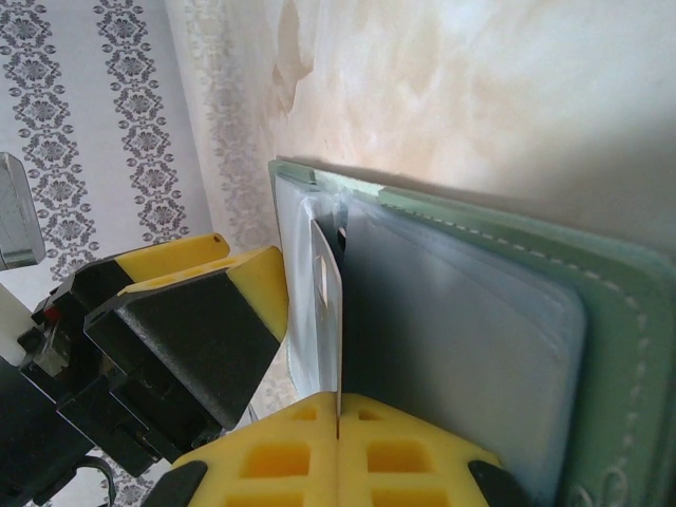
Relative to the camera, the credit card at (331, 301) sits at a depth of 4.2 in.
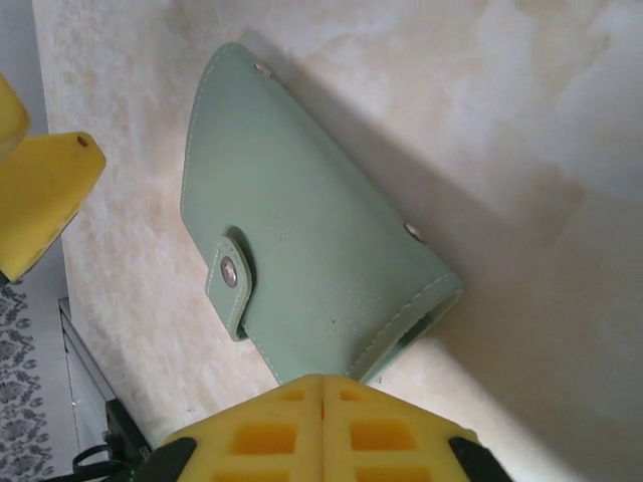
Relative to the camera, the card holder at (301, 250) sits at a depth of 4.1 in.
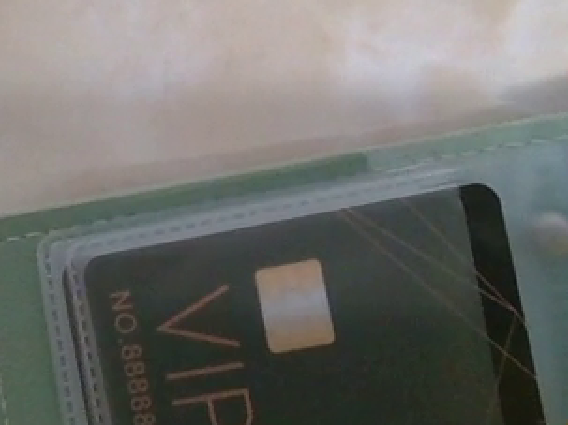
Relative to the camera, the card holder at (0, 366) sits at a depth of 3.7 in.
